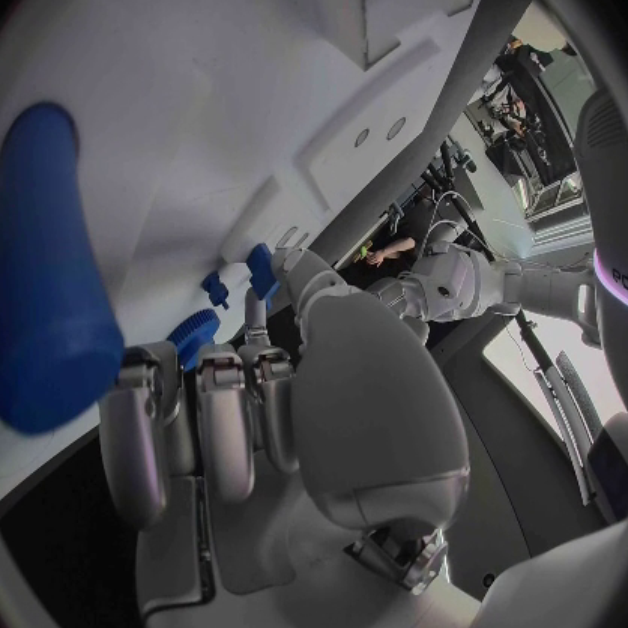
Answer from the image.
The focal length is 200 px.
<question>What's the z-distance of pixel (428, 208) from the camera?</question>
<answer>Pixel (428, 208) is at a depth of 136.7 cm.</answer>
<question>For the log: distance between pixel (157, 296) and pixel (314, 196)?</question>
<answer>The straight-line distance between pixel (157, 296) and pixel (314, 196) is 12.9 cm.</answer>
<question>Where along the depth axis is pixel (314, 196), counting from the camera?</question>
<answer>Pixel (314, 196) has a depth from the camera of 15.6 cm.</answer>
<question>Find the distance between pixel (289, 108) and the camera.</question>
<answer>Looking through the camera, pixel (289, 108) is about 6.9 cm away.</answer>
